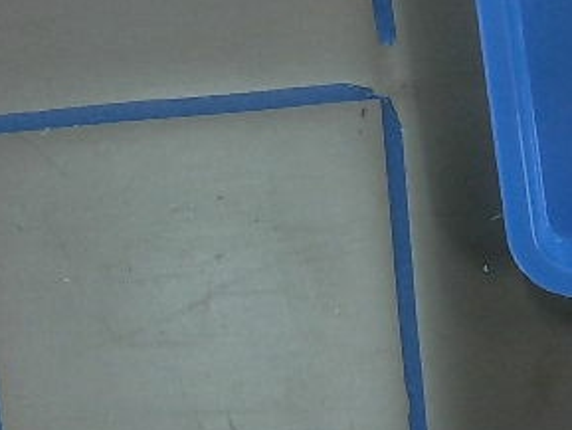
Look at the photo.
pixel <175, 36> z distance from camera (cm):
49.4
distance from camera to pixel <569, 226> (cm):
48.7
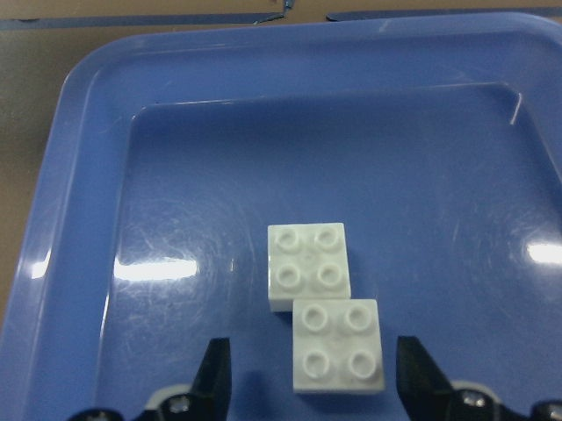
pixel <97, 124> z distance from camera (cm):
20.2
distance from camera to pixel <460, 211> (cm):
19.3
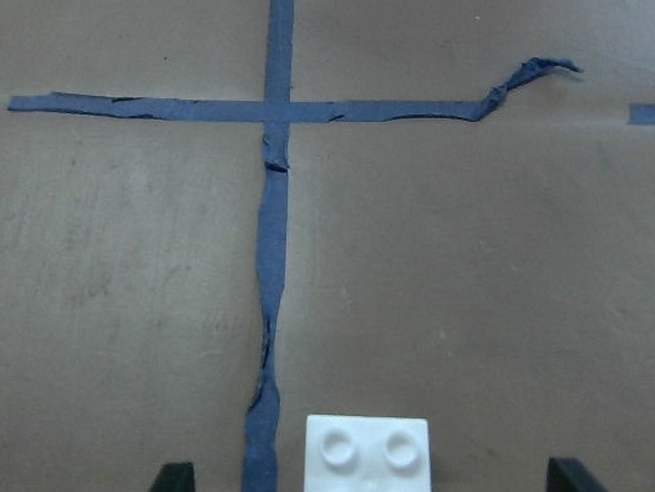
pixel <79, 99> z distance from camera (cm):
22.3
distance from camera to pixel <476, 319> (cm):
18.2
